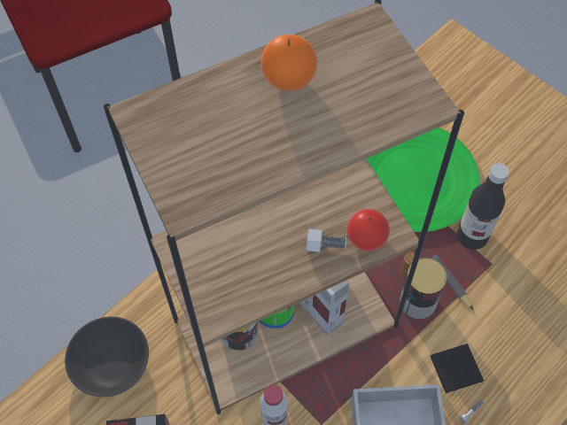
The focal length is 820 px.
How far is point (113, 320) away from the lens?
1.44 m

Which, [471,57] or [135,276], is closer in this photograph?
[471,57]

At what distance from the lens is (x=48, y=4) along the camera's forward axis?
243.5cm

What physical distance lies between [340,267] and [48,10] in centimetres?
162.3

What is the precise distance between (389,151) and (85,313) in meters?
1.21

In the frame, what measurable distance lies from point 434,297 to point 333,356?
0.675ft

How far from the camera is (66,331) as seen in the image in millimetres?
2422

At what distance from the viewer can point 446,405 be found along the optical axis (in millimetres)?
1402

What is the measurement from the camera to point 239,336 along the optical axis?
54.26 inches

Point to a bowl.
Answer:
[106,357]

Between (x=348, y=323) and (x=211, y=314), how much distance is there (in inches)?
15.63

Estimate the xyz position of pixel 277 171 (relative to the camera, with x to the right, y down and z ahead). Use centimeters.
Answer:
(-0.6, -4.4, 87.6)

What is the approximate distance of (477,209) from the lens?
142.9 cm

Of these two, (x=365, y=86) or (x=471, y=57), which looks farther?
(x=471, y=57)

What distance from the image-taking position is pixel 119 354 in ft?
4.75

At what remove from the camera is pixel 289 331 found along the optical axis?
4.781 ft

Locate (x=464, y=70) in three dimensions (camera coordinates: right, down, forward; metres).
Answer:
(0.387, -0.303, 1.755)

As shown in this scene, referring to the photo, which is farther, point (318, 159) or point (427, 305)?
point (427, 305)
